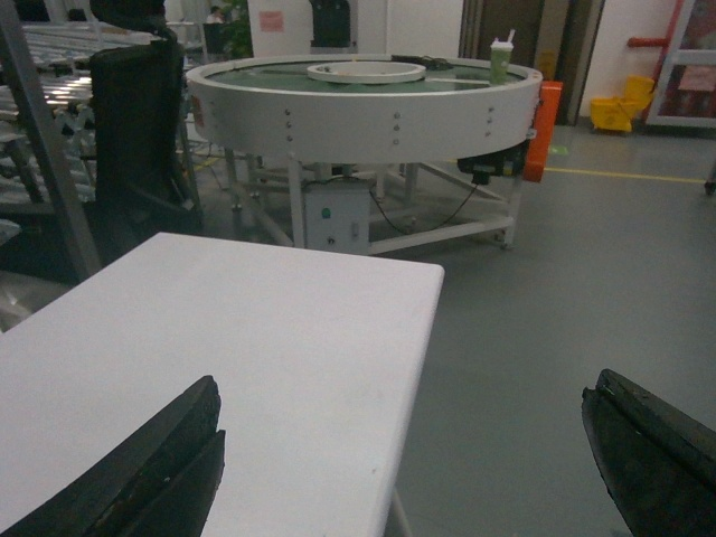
Which has more distance from the camera: the point at [270, 300] or the point at [528, 151]?

the point at [528, 151]

Tell me the depth offset from the point at [112, 463] to the point at [297, 138].

around 1.556 m

How far is the point at [49, 387] from me, looking through this camera?

around 0.464 m

Work out how much farther the point at [87, 248] lies from the camera than the point at [421, 303] does.

around 0.455 m

What depth would a depth sensor at the camera report for the single white table seen at [281, 326]?

around 0.557 m

